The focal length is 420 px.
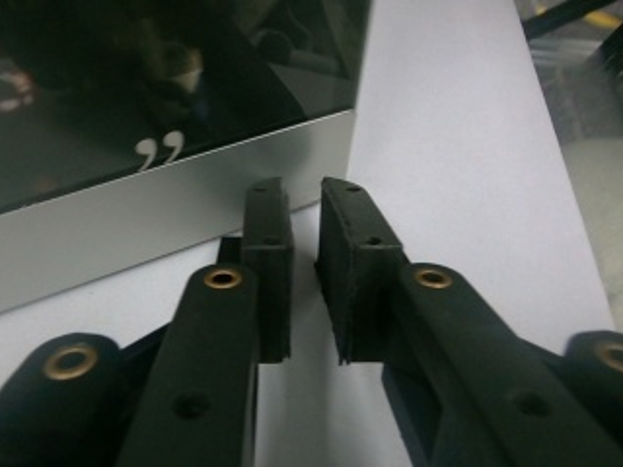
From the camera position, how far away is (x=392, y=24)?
162 millimetres

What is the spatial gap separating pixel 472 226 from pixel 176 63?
9.4 centimetres

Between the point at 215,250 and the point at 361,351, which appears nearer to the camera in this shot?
the point at 361,351

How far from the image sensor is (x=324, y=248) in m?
0.100

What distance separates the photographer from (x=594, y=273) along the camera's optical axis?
127 mm

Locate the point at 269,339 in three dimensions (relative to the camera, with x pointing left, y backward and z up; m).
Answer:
(0.008, -0.075, -0.019)

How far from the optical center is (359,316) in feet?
0.264

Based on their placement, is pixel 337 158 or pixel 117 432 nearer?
pixel 117 432

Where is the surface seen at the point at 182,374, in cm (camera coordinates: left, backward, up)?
(1.6, -4.9, -1.7)

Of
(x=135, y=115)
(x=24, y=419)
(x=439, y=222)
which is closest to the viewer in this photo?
(x=24, y=419)

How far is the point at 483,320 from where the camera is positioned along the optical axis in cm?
6.2

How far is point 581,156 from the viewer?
220 millimetres

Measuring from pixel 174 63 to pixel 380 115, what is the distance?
0.084m

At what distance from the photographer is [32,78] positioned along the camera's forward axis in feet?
0.205

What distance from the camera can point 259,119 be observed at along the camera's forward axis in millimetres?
91

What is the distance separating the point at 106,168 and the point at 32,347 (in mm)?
48

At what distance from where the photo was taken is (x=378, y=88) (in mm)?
147

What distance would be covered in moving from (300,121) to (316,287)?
0.133 ft

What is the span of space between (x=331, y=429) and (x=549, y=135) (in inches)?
4.67

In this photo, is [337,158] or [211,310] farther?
[337,158]

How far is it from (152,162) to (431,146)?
8.9 cm

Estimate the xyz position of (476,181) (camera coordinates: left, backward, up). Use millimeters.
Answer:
(-50, -135, 16)

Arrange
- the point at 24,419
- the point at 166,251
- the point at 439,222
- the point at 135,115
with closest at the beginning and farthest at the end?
the point at 24,419 < the point at 135,115 < the point at 166,251 < the point at 439,222
